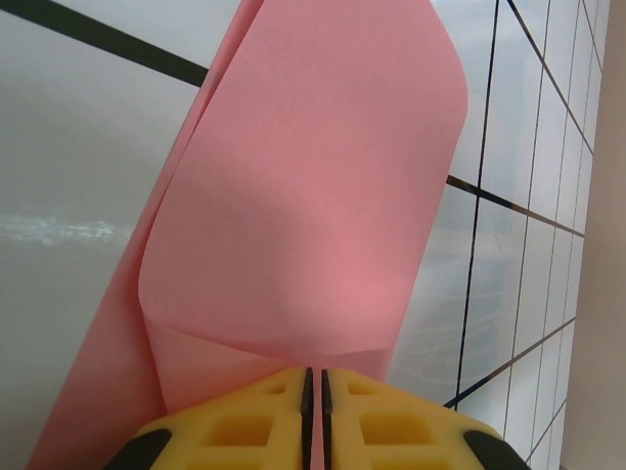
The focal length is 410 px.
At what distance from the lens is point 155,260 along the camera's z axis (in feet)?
0.232

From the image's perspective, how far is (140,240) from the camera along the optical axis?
0.069 m

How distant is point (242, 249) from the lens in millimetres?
85

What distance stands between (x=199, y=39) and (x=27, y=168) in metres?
0.038

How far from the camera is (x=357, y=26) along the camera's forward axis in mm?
109

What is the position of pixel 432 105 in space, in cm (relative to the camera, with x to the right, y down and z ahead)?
(4.3, -4.7, 14.7)

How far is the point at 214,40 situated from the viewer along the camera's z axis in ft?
0.251

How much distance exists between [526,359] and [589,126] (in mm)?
306

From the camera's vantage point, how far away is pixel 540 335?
1.103ft

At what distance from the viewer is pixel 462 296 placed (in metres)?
0.187

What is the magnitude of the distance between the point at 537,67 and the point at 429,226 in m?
0.177

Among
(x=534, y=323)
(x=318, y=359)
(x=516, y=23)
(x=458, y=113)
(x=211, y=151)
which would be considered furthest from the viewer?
(x=534, y=323)

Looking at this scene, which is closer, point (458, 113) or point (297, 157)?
point (297, 157)

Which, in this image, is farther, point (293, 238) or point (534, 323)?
point (534, 323)

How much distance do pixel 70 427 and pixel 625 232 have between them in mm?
622

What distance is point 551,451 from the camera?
43.7cm

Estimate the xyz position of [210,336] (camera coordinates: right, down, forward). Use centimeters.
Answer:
(-2.0, 2.0, 8.0)

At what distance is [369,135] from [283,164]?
0.121 feet

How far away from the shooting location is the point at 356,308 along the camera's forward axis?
0.392 feet

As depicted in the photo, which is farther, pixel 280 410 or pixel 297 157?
pixel 297 157

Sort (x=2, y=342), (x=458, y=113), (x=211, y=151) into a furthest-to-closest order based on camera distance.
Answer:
(x=458, y=113) > (x=211, y=151) > (x=2, y=342)

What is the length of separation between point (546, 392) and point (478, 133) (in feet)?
1.023

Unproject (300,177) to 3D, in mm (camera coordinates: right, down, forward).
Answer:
(-3, -14, 97)
